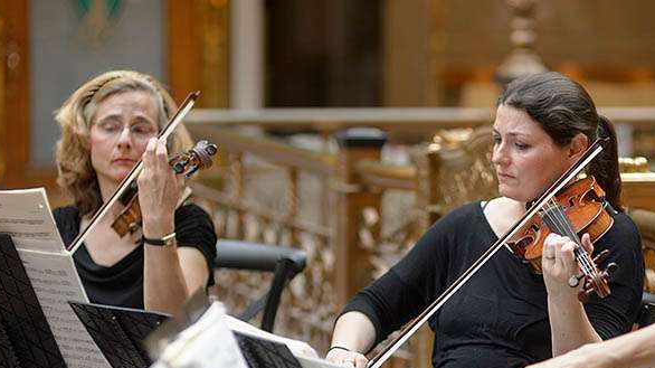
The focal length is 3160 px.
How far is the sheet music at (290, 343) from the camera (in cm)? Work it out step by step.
Opposite edges: (226, 322), (318, 355)
Real size ≈ 13.9 cm
Size in the image = √((318 − 226)² + (355 − 322)²) = 98 px
Distance from the camera = focal length × real size ÷ size in the image = 3160 × 13.9 ÷ 98 = 448.2 cm
